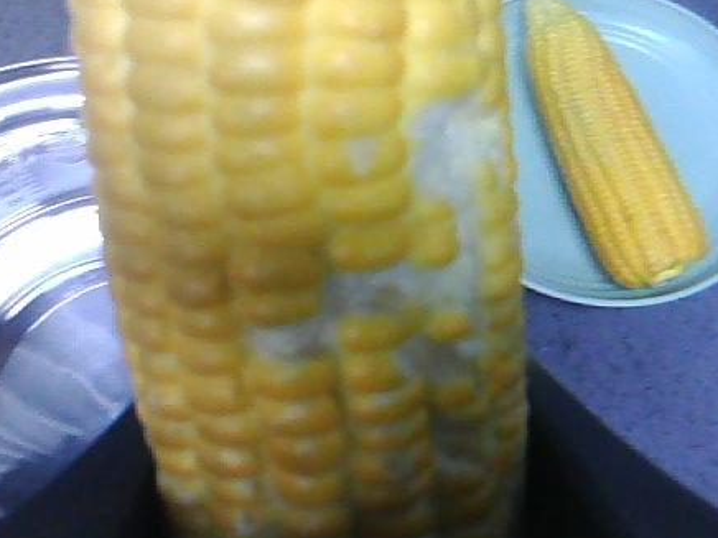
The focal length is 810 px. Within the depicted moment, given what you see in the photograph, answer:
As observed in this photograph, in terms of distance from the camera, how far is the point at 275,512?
91 mm

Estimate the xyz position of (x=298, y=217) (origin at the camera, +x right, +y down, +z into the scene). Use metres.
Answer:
(-0.006, -0.005, 0.078)

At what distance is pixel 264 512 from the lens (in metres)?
0.091

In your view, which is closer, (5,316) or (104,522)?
(104,522)

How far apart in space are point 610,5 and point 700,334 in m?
0.196

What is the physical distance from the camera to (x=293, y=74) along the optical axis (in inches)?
2.86

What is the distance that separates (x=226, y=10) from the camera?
7.1 centimetres

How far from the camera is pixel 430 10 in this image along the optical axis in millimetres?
76

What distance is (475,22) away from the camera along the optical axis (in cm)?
8.1

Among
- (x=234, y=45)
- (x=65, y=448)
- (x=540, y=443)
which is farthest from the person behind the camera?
(x=65, y=448)

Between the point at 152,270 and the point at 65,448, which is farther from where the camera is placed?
the point at 65,448

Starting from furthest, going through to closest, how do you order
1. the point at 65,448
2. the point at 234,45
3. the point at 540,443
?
1. the point at 65,448
2. the point at 540,443
3. the point at 234,45

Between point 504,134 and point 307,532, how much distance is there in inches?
1.92

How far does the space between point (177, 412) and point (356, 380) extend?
0.067ft

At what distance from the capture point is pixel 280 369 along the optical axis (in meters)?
0.084

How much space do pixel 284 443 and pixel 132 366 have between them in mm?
20

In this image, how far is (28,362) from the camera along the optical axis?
38.5 cm

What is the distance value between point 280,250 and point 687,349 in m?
0.393

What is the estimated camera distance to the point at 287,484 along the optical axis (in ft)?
0.292

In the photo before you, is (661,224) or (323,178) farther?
(661,224)

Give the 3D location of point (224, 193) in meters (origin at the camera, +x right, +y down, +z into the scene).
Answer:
(-0.013, -0.007, 0.077)

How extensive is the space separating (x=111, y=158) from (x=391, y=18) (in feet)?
0.103

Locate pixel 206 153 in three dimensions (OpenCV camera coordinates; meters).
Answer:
(-0.014, -0.011, 0.076)
